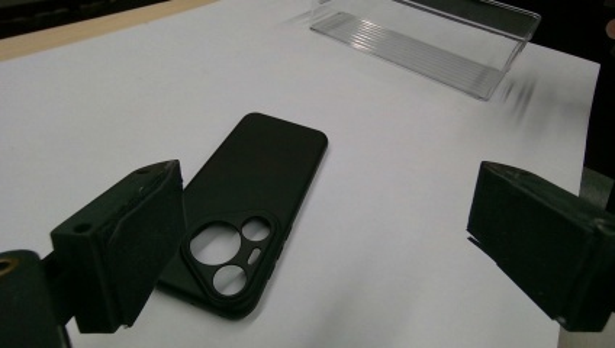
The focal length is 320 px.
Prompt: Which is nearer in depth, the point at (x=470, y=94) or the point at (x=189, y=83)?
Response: the point at (x=189, y=83)

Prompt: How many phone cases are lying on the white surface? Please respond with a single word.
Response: One

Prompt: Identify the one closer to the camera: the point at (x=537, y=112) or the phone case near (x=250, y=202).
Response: the phone case near (x=250, y=202)

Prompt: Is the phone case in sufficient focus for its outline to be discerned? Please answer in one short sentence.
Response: Yes, the outline of the phone case is clearly discernible.

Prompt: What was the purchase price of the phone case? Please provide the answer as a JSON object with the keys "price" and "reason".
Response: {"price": null, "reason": "The price cannot be determined from the photo."}

